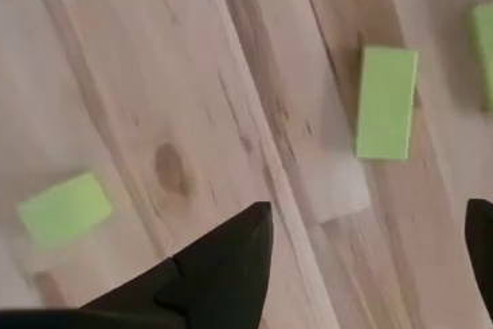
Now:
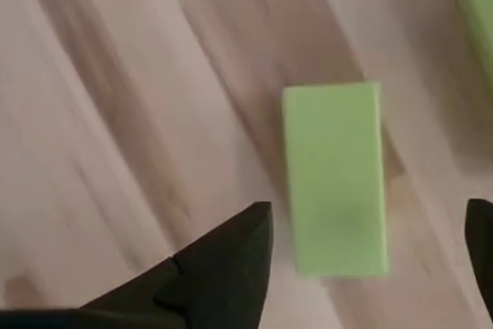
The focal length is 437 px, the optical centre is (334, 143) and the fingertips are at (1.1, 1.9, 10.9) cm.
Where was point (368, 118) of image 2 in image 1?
[410, 71]
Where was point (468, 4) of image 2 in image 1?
[471, 19]
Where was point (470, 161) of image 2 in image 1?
[459, 104]
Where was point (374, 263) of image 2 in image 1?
[400, 152]
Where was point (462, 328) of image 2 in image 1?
[440, 205]
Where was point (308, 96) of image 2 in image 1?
[377, 55]
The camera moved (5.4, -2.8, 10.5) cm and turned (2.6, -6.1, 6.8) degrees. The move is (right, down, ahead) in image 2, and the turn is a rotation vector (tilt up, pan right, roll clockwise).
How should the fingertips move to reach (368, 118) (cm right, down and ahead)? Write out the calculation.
In image 1: (410, 71)
Lens distortion: small
With the camera's turn undone = (410, 71) rotated by (-2.6, 6.1, -6.8) degrees = (450, 78)
Disparity in x = 450 - 368 = 82 px
Pixels from centre = 450 - 334 = 116 px
Depth = (focal length × move right - pixels from centre × move ahead) / disparity = (437 × 5.4 - 116 × 10.5) / 82 = (2359.8 - 1218) / 82 = 1141.8 / 82 = 13.9 cm
Right of the camera = (x - centre x) × depth / focal length = (368 - 334) × 13.9 / 437 = 1.1 cm
Down from the camera = (y - centre y) × depth / focal length = (118 - 143) × 13.9 / 437 = -0.8 cm
From the fingertips = (right, down, depth) - fingertips = (1.1, -0.8, 13.9) - (1.1, 1.9, 10.9) = (0.0, -2.7, 3.0) cm
Is that point where the fingertips would close? no
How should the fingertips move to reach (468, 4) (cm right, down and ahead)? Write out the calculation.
In image 1: (471, 19)
Lens distortion: small
With the camera's turn undone = (471, 19) rotated by (-2.6, 6.1, -6.8) degrees = (507, 17)
Disparity in x = 507 - 468 = 39 px
Pixels from centre = 507 - 334 = 173 px
Depth = (focal length × move right - pixels from centre × move ahead) / disparity = (437 × 5.4 - 173 × 10.5) / 39 = (2359.8 - 1816.5) / 39 = 543.3 / 39 = 13.9 cm
Right of the camera = (x - centre x) × depth / focal length = (468 - 334) × 13.9 / 437 = 4.3 cm
Down from the camera = (y - centre y) × depth / focal length = (4 - 143) × 13.9 / 437 = -4.4 cm
From the fingertips = (right, down, depth) - fingertips = (4.3, -4.4, 13.9) - (1.1, 1.9, 10.9) = (3.2, -6.3, 3.0) cm
Is that point where the fingertips would close? no
